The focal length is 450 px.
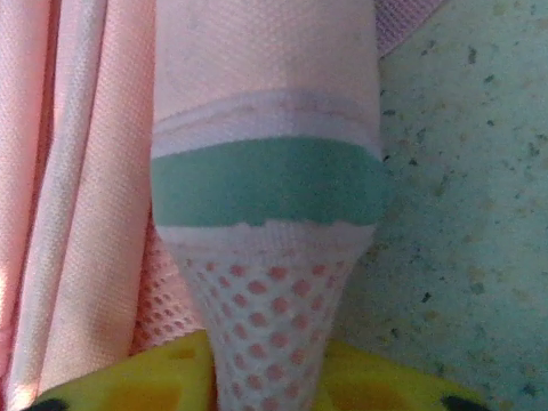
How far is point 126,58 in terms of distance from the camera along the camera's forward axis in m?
0.080

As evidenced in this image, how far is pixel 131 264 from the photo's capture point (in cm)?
8.9

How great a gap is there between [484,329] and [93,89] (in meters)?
0.086

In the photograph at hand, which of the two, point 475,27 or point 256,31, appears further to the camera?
point 475,27

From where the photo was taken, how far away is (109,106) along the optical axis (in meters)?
0.081

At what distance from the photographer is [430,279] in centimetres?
9.1

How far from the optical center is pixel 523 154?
8.3 centimetres

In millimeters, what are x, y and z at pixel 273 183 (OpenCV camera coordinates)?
(0, -3, 54)

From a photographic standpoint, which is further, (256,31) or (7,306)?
(7,306)

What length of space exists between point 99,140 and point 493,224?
0.075 m

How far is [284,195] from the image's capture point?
5.4 cm

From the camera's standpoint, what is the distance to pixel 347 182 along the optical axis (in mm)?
58

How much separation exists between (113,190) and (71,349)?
3.4 centimetres

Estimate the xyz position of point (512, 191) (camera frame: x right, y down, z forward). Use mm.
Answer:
(43, -3, 84)

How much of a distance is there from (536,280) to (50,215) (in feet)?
0.299

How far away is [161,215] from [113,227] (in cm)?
2.9

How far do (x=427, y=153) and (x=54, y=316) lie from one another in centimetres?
8.3

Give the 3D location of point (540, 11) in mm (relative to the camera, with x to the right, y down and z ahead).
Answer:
(48, -35, 81)

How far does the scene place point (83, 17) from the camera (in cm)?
8.0

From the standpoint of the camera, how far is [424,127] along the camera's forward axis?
92 millimetres

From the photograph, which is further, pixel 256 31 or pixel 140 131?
pixel 140 131
